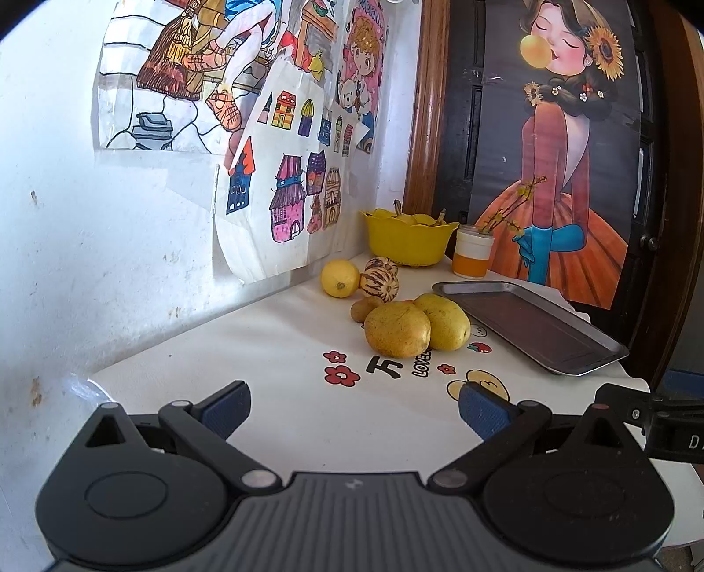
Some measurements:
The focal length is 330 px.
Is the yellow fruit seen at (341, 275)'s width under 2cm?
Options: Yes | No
No
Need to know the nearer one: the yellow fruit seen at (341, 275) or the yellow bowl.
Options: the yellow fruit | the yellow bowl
the yellow fruit
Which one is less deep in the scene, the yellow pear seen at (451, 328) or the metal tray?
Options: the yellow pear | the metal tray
the yellow pear
